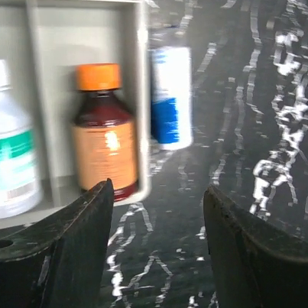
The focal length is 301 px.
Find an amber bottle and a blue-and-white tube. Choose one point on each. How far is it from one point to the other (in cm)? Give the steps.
Amber bottle: pixel (103, 143), depth ≈ 20.7 cm
Blue-and-white tube: pixel (171, 97), depth ≈ 23.3 cm
Offset in the image plane ≈ 6.0 cm
Depth offset = 23.3 - 20.7 = 2.6 cm
Straight-line distance = sqrt(offset in the image plane^2 + depth offset^2) = sqrt(6.0^2 + 2.6^2) = 6.5 cm
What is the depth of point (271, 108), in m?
0.31
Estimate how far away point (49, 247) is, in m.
0.07
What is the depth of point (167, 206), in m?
0.30
